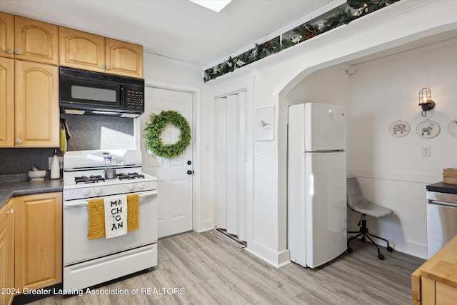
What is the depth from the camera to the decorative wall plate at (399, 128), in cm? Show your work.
Edge pixels: (389, 128), (410, 128)
Real size parallel to the image plane ≈ 27.2 cm
Size in pixels = 410 − 389 = 21 px
Focal length ≈ 230 px
Depth = focal length × real size ÷ size in pixels = 230 × 27.2 ÷ 21 = 297.9 cm
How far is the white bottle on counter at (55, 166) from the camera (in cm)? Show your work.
Edge pixels: (55, 150), (56, 179)
Real size parallel to the image plane ≈ 30.9 cm
Size in pixels = √((56 − 55)² + (179 − 150)²) = 29 px
Depth = focal length × real size ÷ size in pixels = 230 × 30.9 ÷ 29 = 245.1 cm
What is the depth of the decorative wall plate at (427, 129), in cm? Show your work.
Edge pixels: (416, 129), (440, 129)
Real size parallel to the image plane ≈ 29.4 cm
Size in pixels = 440 − 416 = 24 px
Depth = focal length × real size ÷ size in pixels = 230 × 29.4 ÷ 24 = 281.8 cm
